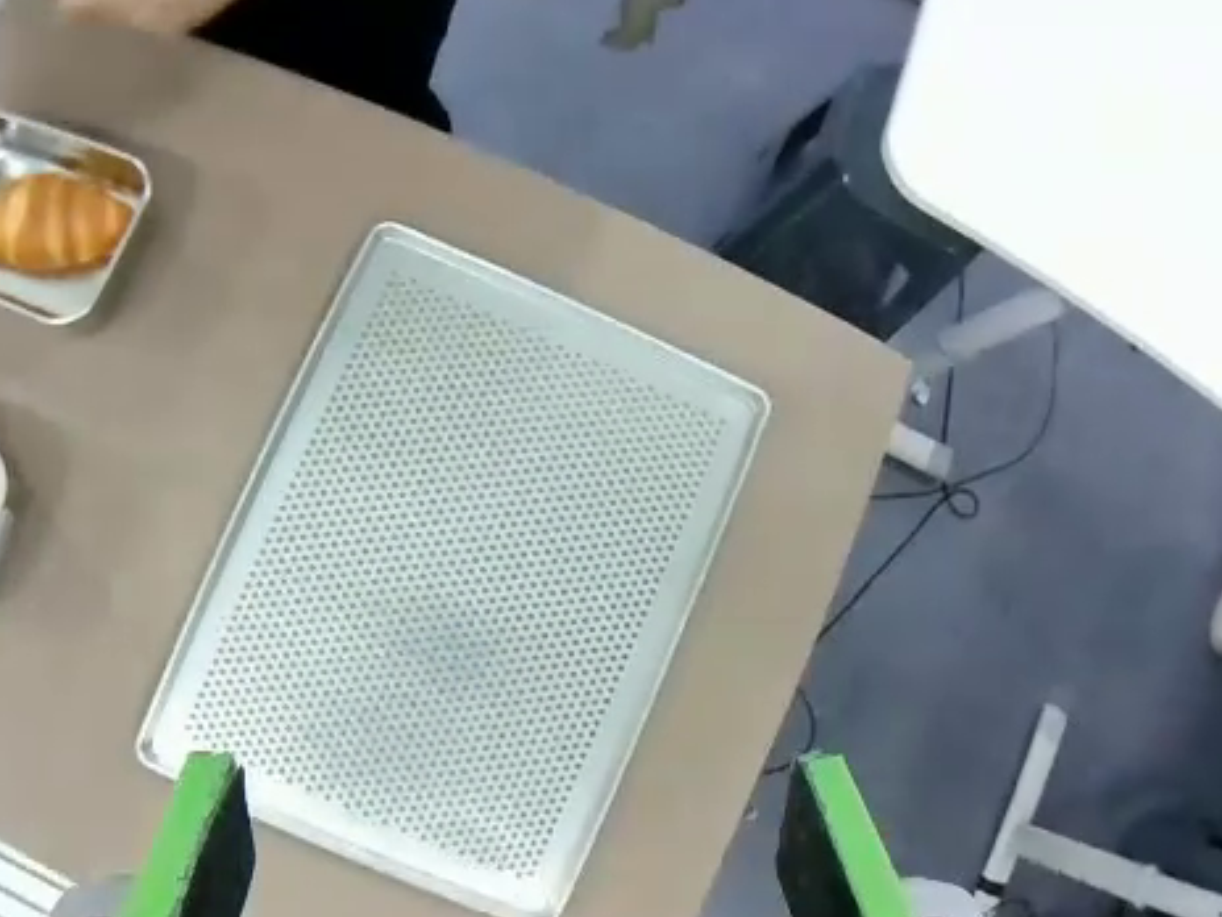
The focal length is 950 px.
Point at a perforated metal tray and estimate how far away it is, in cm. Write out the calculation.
Position in the image: (438, 620)
Edges: (338, 851), (574, 304)
Size in pixels = sqrt((574 - 338)**2 + (851 - 304)**2) = 596 px
Real size ~ 40.9 cm
Depth = focal length * real size / size in pixels = 950 * 40.9 / 596 = 65.2 cm
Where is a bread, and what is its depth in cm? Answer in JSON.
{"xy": [46, 225], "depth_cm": 58.1}
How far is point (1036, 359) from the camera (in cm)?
165.6
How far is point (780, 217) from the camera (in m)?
1.365
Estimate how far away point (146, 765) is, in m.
0.604
